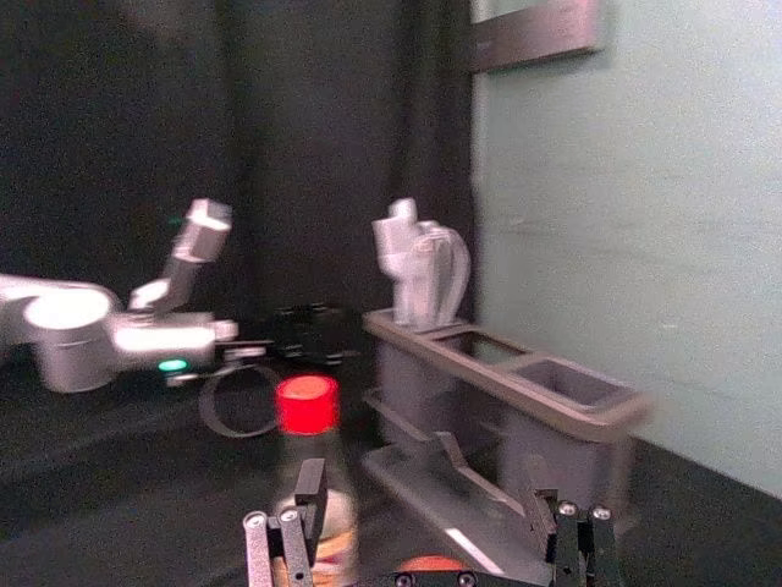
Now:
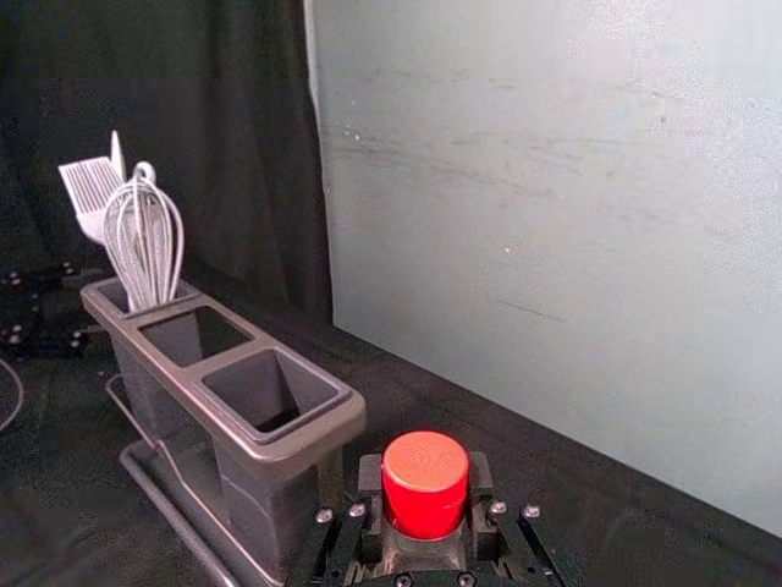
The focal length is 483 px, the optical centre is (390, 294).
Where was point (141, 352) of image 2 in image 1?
[443, 356]
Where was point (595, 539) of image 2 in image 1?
out of view
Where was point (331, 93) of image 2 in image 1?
[494, 182]
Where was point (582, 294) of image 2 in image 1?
[756, 372]
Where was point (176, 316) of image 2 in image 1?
[456, 335]
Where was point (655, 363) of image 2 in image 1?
out of view
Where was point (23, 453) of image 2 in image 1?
[281, 449]
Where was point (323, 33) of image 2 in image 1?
[491, 133]
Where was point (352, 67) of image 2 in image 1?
[517, 161]
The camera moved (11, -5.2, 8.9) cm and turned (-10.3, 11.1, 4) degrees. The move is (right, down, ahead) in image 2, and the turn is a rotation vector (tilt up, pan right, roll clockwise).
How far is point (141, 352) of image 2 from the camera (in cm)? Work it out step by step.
In image 1: (443, 356)
Lens distortion: small
With the camera's turn undone = (443, 356) rotated by (10.3, -11.1, -4) degrees = (350, 268)
Parallax in x = 350 − 141 = 209 px
Pixels from centre = 350 − 390 = -40 px
Depth = (focal length × move right − pixels from centre × move ahead) ÷ parallax = (483 × 11 − (-40) × 8.9) ÷ 209 = (5313 − (-356)) ÷ 209 = 5669 ÷ 209 = 27.1 cm
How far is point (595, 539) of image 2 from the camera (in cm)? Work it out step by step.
In image 1: out of view, so can't triangulate
Depth ≈ 34.0 cm
